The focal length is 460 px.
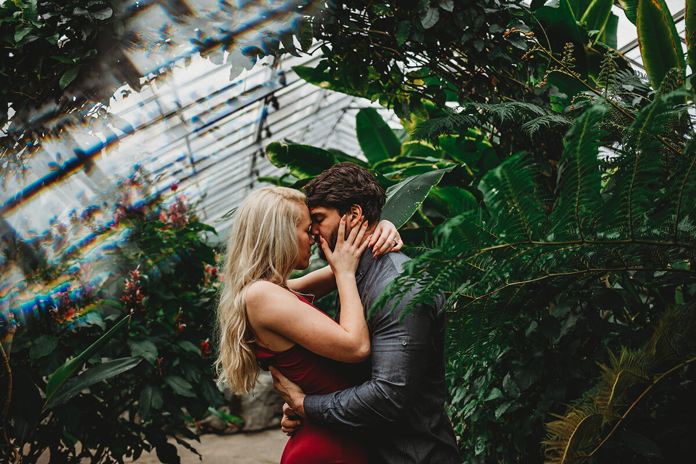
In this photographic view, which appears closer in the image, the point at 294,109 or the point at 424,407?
the point at 424,407

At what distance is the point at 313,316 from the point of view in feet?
4.11

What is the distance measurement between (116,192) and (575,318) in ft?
8.70

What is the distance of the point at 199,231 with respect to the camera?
3.24 m

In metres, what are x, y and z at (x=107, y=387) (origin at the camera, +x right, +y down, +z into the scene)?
(-1.46, 0.94, 2.77)

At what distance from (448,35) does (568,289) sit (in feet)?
3.98

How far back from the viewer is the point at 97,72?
77.0 inches

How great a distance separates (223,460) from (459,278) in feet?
16.8

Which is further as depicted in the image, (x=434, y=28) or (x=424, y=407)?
(x=434, y=28)

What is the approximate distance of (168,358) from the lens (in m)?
2.79

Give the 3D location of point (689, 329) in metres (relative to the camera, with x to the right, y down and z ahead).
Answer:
(0.76, 0.22, 1.02)

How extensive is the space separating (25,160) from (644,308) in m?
2.53

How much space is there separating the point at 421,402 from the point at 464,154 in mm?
2221

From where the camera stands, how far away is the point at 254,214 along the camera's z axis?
1.44 metres

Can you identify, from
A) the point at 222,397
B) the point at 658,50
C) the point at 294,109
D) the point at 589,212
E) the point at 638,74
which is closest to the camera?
the point at 589,212

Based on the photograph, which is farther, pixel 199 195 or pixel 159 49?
pixel 199 195

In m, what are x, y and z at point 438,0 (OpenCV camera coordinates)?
(0.36, -0.91, 1.80)

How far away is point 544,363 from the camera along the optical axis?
1640 mm

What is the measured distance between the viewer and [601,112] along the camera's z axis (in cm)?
87

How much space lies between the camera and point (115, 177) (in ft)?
9.50

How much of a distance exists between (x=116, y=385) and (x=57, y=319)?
2.06 feet

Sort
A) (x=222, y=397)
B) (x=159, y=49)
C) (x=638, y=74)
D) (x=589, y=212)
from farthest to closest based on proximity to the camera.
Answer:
(x=222, y=397)
(x=159, y=49)
(x=638, y=74)
(x=589, y=212)

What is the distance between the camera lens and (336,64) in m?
2.31
